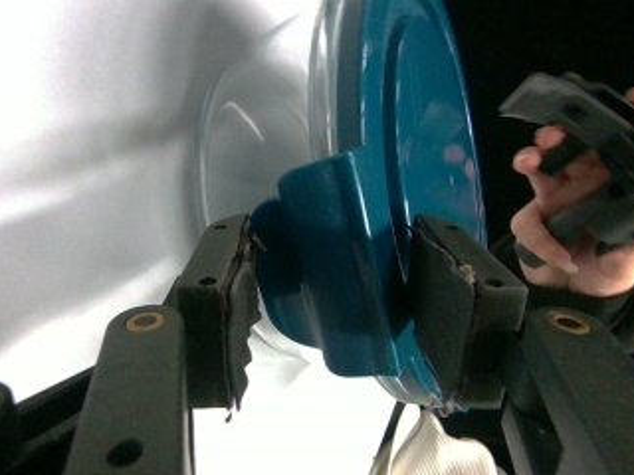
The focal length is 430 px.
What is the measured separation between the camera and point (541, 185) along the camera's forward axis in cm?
29.2

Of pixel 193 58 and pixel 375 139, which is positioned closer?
pixel 375 139

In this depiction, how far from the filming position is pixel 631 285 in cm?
29.5

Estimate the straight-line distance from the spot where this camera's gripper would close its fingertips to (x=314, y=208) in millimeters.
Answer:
25

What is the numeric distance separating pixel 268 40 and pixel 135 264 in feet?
0.42

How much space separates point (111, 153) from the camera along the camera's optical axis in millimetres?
120

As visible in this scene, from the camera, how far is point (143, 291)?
12.2 cm

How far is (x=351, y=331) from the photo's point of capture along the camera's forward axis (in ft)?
0.32

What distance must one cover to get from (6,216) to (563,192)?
0.30m

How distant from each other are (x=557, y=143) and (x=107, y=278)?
270mm

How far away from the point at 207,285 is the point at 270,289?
3.9cm

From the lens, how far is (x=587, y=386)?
0.177 ft

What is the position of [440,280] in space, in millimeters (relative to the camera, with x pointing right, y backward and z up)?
(24, -84, -8)

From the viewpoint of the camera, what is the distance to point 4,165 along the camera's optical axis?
9.5cm

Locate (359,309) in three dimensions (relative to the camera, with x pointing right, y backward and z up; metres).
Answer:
(0.009, -0.095, -0.016)

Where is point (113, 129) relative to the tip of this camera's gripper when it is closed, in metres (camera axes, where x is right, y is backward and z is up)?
(-0.062, -0.007, 0.039)

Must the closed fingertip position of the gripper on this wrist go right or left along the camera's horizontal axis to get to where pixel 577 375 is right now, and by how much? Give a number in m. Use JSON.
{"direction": "right", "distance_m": 0.030}

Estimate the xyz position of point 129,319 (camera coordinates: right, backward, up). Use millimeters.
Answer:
(-30, -67, -13)

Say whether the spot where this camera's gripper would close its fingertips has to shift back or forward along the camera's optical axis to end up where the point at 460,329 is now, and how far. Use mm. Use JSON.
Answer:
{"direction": "back", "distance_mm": 37}

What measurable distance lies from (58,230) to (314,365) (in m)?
0.12

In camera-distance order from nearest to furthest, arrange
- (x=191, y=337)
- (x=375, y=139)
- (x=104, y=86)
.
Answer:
(x=191, y=337)
(x=375, y=139)
(x=104, y=86)

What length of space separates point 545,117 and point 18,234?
0.26 m

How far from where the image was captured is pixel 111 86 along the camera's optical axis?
0.402 feet

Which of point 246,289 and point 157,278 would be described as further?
point 157,278

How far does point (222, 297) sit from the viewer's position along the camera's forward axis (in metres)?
0.07

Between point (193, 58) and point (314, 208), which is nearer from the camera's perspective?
point (314, 208)

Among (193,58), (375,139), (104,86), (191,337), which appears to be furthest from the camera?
(193,58)
